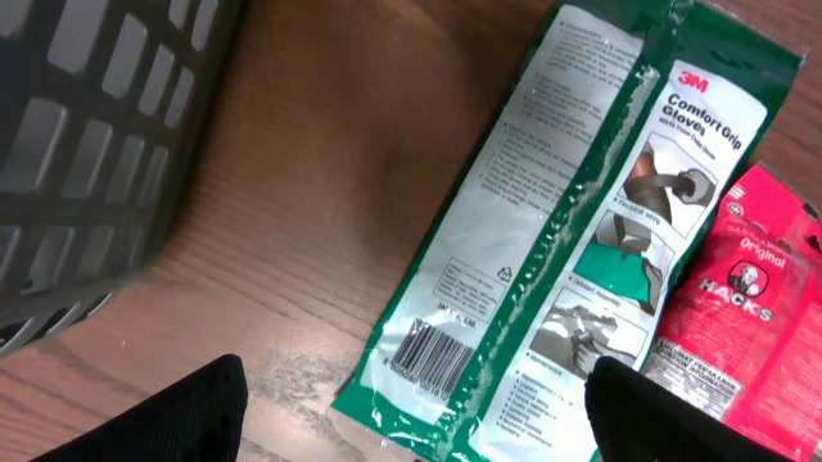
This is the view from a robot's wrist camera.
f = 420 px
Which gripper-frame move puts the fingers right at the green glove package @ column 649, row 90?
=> 12.9 cm to the right; 4.2 cm up; 16.6 cm forward
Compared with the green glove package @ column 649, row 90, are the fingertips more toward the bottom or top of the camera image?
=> Bottom
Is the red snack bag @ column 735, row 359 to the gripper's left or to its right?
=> Right
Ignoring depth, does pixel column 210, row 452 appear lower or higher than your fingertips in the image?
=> Lower
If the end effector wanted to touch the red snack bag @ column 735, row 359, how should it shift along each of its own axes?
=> 16.4 cm to the right; 7.8 cm down; 8.9 cm forward
